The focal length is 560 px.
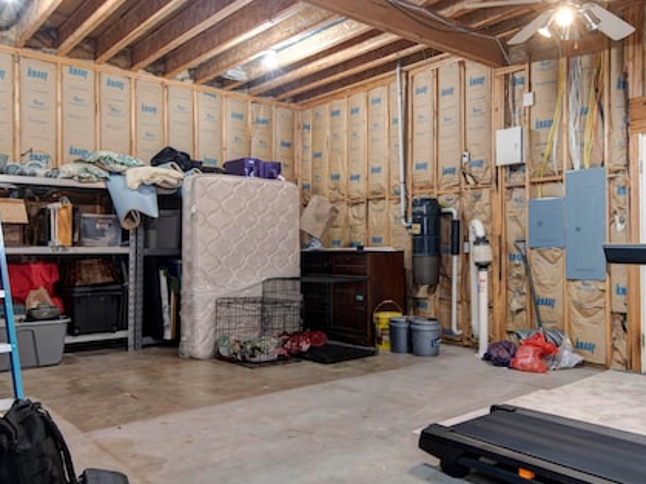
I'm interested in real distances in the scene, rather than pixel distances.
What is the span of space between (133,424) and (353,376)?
1.84 metres

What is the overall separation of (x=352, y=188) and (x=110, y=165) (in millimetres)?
2963

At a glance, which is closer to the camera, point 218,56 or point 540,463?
point 540,463

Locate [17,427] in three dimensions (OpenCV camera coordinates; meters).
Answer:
(-1.10, 0.67, 2.15)

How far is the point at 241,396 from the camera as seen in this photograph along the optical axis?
165 inches

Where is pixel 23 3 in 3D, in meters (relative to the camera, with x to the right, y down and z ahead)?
(-2.94, -2.36, 5.87)

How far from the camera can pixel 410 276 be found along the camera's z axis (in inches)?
261

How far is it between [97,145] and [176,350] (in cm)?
259

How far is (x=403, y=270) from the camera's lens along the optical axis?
6.51m

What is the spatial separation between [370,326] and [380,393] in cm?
195

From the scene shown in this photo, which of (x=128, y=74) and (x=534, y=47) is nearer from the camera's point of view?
(x=534, y=47)

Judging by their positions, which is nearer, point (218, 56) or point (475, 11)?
point (475, 11)

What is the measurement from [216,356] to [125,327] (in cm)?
121

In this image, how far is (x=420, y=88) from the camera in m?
6.68

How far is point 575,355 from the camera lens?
5.02 m

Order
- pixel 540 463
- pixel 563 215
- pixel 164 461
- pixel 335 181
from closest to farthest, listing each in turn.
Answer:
pixel 540 463
pixel 164 461
pixel 563 215
pixel 335 181

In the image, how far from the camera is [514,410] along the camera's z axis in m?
3.15

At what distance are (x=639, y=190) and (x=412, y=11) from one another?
8.30 feet

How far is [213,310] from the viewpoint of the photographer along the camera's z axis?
19.1ft

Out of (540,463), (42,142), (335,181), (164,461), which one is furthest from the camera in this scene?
(335,181)

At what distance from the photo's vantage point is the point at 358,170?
7.44m

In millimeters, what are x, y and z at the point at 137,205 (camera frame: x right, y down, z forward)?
(-1879, -372, 5984)

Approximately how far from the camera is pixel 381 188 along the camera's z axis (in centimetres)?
713
